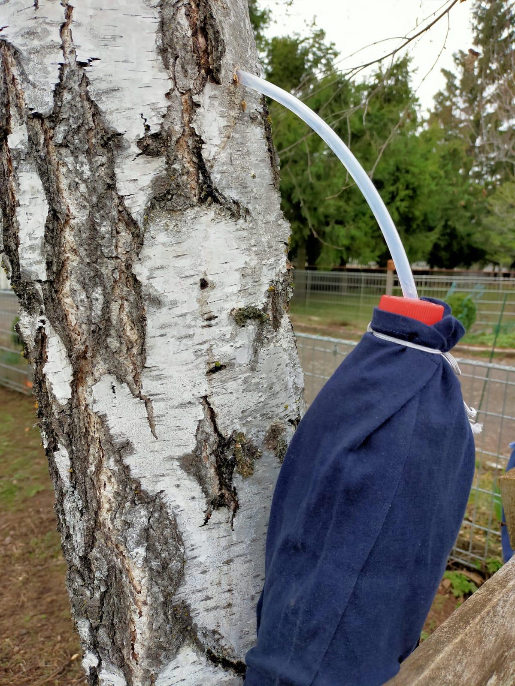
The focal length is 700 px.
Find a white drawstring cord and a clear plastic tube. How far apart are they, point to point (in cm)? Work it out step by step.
White drawstring cord: at (446, 356), depth ≈ 39.3 cm
Clear plastic tube: at (351, 168), depth ≈ 40.7 cm
Gap across the image ≈ 12.1 cm
Depth gap = 40.7 - 39.3 = 1.4 cm
Total distance = √(gap across the image² + depth gap²) = √(12.1² + 1.4²) = 12.2 cm
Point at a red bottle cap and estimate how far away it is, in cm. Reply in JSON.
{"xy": [413, 308], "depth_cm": 38.2}
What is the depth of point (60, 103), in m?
0.38
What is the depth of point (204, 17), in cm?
39.7
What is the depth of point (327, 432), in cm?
37.7
